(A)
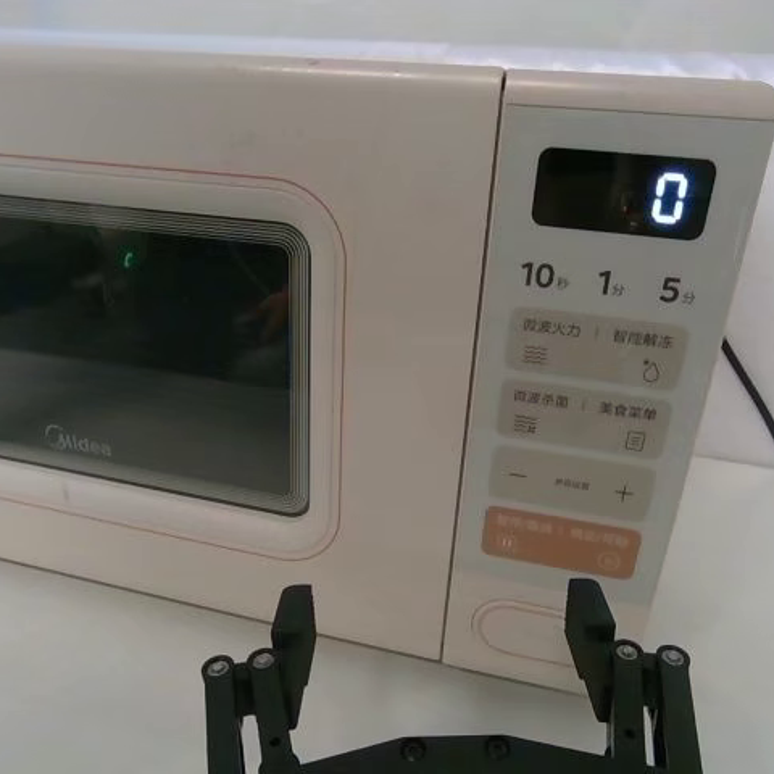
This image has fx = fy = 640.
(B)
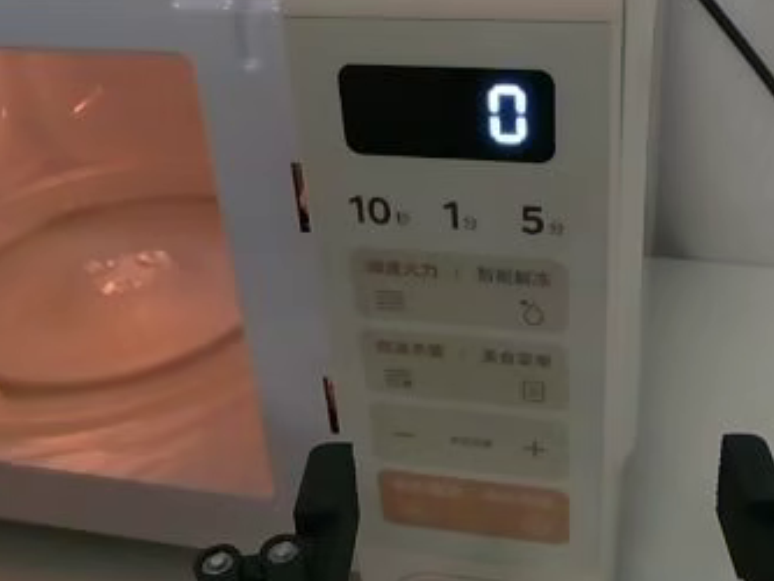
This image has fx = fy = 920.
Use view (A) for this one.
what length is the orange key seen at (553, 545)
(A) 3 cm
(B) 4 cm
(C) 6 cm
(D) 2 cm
C

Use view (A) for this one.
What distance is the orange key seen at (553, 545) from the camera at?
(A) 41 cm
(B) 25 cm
B

